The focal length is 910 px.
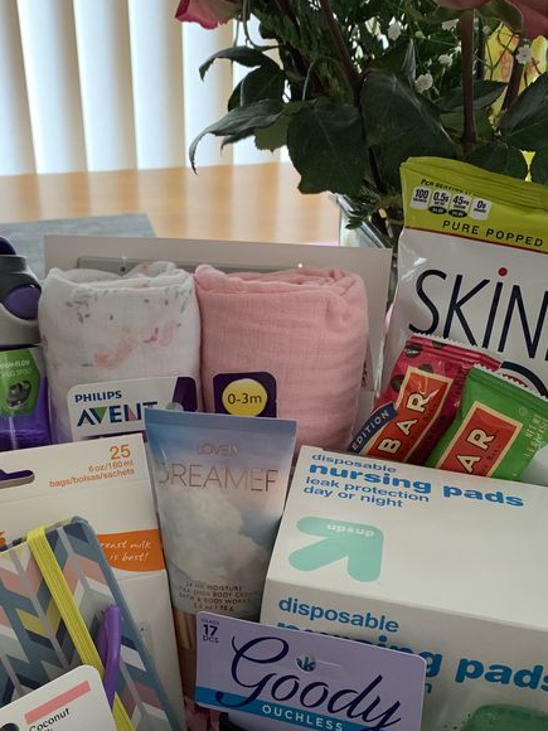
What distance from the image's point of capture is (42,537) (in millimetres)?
417

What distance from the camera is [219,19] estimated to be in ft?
1.93

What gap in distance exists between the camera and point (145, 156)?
6.54ft

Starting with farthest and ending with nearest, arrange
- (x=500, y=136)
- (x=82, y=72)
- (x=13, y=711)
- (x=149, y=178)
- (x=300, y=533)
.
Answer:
(x=82, y=72) > (x=149, y=178) > (x=500, y=136) > (x=300, y=533) > (x=13, y=711)

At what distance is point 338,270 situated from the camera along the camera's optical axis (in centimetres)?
56

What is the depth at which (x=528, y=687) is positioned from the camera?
410 millimetres

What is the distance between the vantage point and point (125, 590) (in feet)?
1.52

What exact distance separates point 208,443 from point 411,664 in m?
0.16

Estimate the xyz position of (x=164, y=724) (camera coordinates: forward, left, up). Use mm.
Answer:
(458, 57, -188)

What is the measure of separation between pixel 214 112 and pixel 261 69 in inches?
57.0

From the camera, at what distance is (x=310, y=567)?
43 centimetres

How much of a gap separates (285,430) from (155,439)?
2.7 inches

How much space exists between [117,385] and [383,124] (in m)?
0.21

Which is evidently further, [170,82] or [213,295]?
[170,82]

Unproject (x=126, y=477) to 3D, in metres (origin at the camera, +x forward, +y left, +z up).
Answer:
(0.45, 0.07, -0.06)

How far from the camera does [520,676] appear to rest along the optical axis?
0.41 m

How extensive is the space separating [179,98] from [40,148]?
0.31 metres

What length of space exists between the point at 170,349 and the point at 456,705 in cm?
24

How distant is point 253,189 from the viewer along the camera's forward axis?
1.41m

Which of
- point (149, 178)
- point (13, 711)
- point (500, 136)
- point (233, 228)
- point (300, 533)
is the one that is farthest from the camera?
point (149, 178)

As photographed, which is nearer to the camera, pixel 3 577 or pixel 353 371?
pixel 3 577

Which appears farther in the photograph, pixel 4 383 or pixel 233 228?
pixel 233 228

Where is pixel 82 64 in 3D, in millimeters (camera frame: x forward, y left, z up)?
(1875, 386, 599)
